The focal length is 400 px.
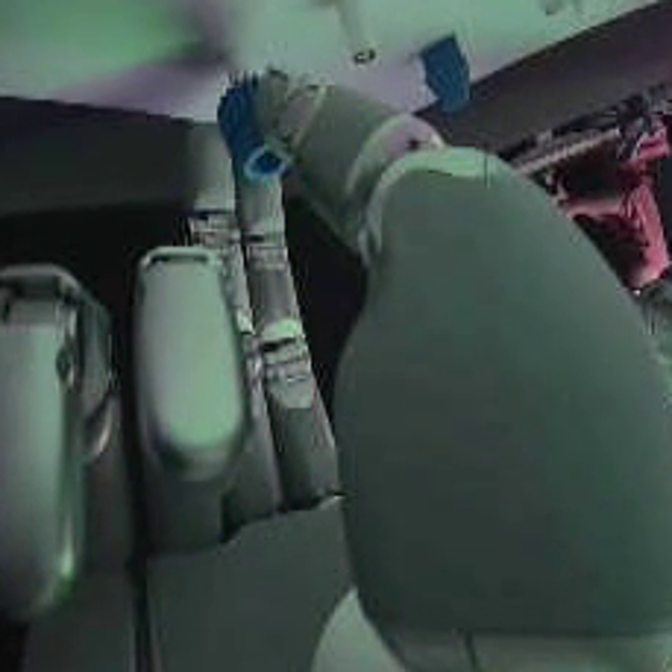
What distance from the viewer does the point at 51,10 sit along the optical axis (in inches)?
2.52

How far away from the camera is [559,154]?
1251mm

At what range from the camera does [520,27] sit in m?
0.159

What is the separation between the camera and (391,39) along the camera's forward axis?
141 millimetres

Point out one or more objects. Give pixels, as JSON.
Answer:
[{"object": "small blue peg", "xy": [253, 127]}]

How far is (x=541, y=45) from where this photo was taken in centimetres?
18.7

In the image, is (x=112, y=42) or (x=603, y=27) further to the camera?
(x=603, y=27)

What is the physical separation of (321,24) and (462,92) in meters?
0.073

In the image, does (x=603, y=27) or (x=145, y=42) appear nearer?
(x=145, y=42)

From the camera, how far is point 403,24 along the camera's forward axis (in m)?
0.132

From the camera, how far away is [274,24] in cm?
10.7

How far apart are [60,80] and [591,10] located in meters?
0.233

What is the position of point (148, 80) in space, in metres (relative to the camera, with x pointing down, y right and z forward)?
(-0.064, -0.062, 0.108)

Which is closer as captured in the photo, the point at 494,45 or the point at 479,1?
the point at 479,1

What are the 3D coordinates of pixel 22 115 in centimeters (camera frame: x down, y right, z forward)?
(-5.7, -11.0, 10.3)

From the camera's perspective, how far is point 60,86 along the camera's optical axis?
90mm

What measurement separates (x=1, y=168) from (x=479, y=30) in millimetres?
216

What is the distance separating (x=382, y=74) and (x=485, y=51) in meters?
0.062
